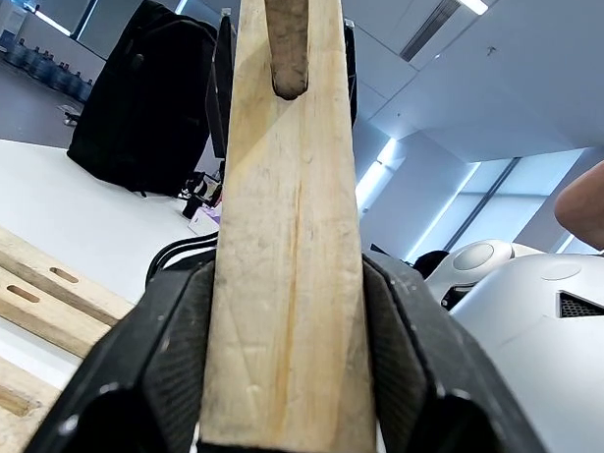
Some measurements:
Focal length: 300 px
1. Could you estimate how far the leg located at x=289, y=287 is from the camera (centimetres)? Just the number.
7.7
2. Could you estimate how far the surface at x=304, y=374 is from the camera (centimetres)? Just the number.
6.8
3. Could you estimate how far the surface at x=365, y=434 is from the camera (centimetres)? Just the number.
6.3
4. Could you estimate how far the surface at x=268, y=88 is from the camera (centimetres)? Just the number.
10.7
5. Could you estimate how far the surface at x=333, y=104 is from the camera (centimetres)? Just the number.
10.4
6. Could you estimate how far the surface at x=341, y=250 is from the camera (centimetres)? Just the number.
8.2
